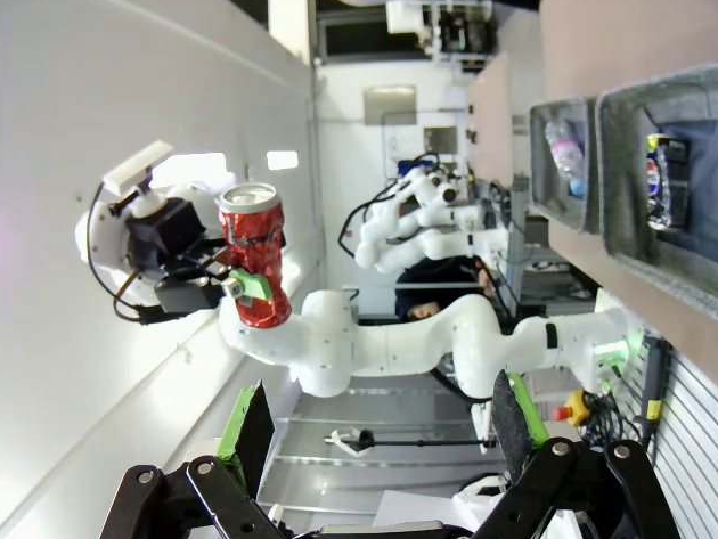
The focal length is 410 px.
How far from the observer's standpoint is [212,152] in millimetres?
2871

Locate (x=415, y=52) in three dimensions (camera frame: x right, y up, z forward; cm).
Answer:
(77.5, 297.0, 517.4)

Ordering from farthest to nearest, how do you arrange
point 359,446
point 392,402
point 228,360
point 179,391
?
point 392,402, point 228,360, point 179,391, point 359,446

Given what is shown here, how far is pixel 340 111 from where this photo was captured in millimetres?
5484

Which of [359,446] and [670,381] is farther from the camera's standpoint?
[359,446]

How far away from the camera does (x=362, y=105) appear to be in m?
5.457

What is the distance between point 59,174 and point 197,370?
1557 mm

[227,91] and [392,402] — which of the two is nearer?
[227,91]

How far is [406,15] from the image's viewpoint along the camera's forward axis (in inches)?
161.01

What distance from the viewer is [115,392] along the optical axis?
1.817 metres

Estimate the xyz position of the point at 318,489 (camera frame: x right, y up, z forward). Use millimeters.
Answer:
(-397, -2168, 3724)

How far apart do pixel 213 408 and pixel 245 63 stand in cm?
288.0

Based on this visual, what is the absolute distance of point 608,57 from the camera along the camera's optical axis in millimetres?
536

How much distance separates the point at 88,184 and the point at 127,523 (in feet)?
6.894

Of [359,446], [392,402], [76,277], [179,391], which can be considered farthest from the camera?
[392,402]

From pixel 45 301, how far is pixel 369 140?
4.832m

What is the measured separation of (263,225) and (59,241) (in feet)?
5.716

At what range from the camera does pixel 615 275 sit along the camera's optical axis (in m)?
0.598

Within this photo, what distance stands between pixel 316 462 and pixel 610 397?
147.78 inches

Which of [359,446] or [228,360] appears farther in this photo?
[228,360]

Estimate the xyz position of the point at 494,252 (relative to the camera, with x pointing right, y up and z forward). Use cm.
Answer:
(61.2, 7.9, 183.1)

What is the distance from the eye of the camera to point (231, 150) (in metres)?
3.147

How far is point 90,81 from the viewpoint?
1.635 meters
